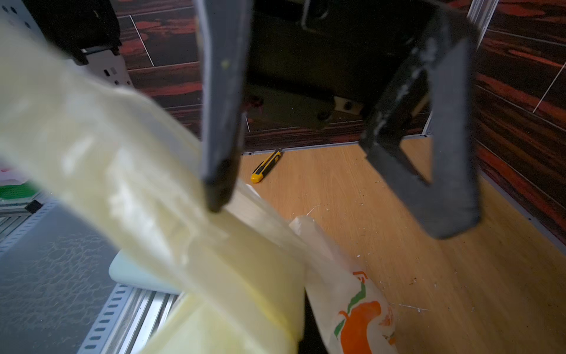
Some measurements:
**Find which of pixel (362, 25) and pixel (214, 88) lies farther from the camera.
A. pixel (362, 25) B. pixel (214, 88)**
A. pixel (362, 25)

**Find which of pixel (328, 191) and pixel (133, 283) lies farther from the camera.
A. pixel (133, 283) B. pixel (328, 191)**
B. pixel (328, 191)

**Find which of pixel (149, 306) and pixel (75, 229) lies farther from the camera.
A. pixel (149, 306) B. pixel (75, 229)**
B. pixel (75, 229)

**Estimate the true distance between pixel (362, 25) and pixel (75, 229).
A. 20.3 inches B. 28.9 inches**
B. 28.9 inches

